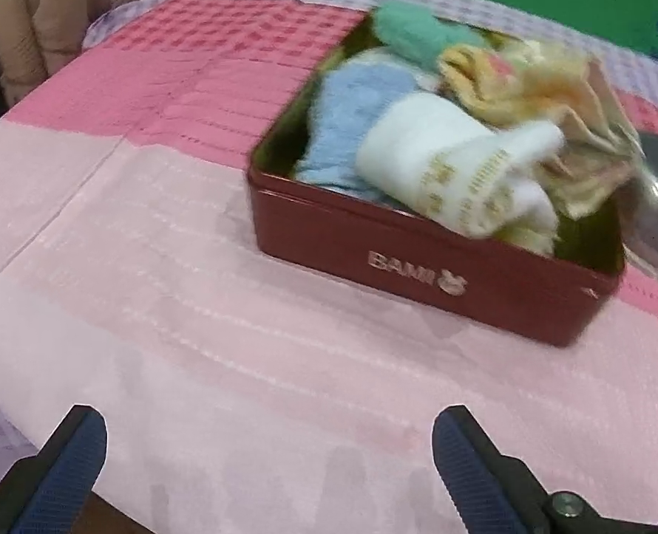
Along the camera's viewing axis, the spot at (46, 427) is 16.3 cm out.
The camera's distance to the red tin at (429, 258) comes out to 18.8 cm.
The camera is separated from the spot at (408, 440) by 17.0 cm.
Measured from the camera, the farther of the spot at (4, 375) and the spot at (69, 245) is the spot at (69, 245).
The red tin at (429, 258) and the spot at (4, 375) sit about 20.6 cm from each other.
The direct distance between the spot at (555, 339) and the spot at (469, 508) works out to 13.3 cm.
The camera is separated from the spot at (555, 339) by 19.4 cm.
